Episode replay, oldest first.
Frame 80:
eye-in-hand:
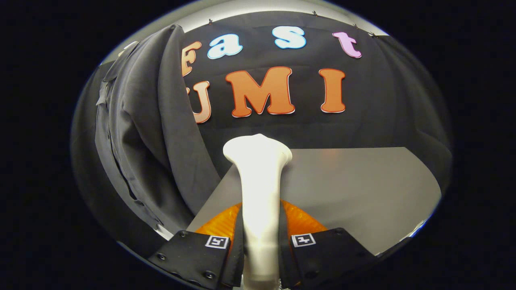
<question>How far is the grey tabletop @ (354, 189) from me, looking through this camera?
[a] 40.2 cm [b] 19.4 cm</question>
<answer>[b]</answer>
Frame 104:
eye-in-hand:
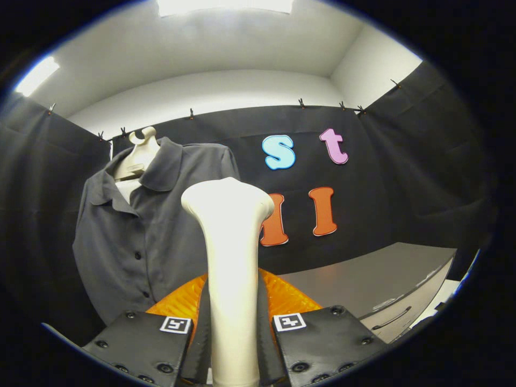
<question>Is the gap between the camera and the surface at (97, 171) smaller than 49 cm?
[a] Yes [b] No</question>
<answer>[b]</answer>
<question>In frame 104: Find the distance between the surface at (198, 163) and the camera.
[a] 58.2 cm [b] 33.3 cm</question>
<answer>[b]</answer>
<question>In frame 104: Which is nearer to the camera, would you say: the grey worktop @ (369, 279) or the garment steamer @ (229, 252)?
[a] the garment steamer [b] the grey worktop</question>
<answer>[a]</answer>
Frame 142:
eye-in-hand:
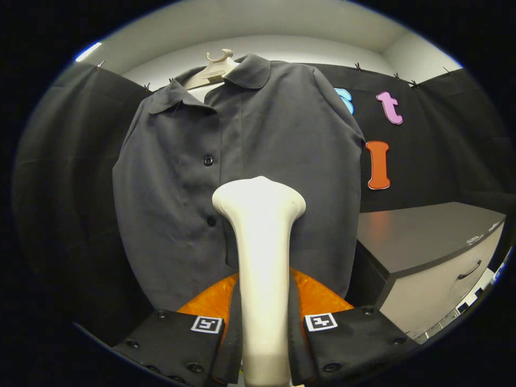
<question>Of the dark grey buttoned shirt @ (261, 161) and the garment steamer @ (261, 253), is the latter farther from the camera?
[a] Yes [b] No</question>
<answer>[b]</answer>
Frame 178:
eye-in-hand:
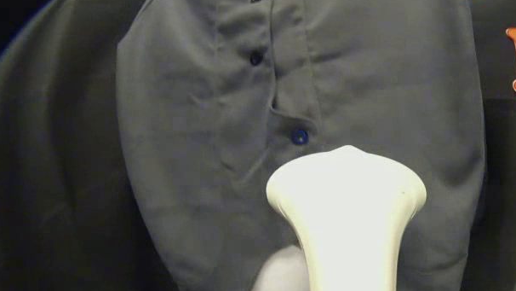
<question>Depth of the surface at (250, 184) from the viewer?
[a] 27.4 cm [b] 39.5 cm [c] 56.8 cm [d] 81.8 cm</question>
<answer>[a]</answer>
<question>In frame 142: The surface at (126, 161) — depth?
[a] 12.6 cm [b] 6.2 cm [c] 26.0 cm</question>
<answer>[c]</answer>
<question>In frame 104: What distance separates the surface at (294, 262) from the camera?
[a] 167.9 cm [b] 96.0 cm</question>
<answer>[b]</answer>
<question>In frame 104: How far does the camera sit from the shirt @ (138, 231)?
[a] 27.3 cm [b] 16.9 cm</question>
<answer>[a]</answer>
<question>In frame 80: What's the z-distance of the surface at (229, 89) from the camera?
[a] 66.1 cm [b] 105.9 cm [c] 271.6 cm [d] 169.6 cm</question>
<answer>[a]</answer>
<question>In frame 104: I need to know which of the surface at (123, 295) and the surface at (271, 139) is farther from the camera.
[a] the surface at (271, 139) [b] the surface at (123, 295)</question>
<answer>[a]</answer>
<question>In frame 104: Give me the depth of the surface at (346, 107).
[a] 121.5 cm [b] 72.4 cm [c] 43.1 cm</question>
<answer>[a]</answer>
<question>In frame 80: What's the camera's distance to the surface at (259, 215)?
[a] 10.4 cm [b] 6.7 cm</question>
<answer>[a]</answer>
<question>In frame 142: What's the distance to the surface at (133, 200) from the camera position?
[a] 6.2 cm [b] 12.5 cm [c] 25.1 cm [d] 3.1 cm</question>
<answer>[c]</answer>
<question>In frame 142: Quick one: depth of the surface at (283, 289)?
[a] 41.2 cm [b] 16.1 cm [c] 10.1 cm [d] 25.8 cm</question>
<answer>[c]</answer>
